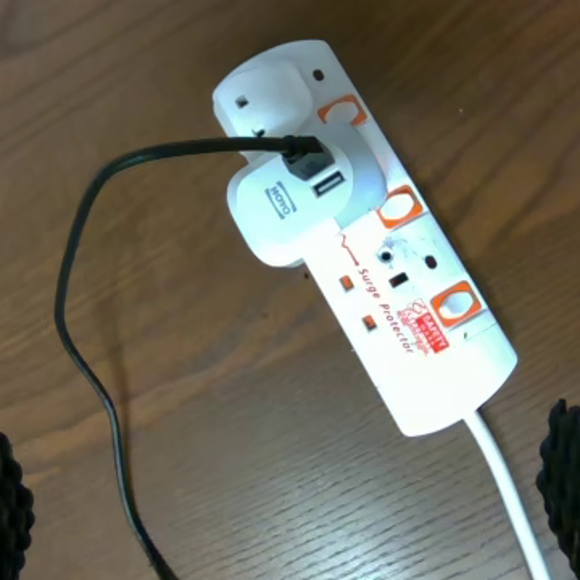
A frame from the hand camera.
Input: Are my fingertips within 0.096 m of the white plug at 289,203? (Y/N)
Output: N
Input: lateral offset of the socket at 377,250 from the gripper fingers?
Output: 5.2 cm to the right, roughly.
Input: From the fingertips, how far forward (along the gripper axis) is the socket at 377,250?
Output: The socket at 377,250 is 16.5 cm ahead.
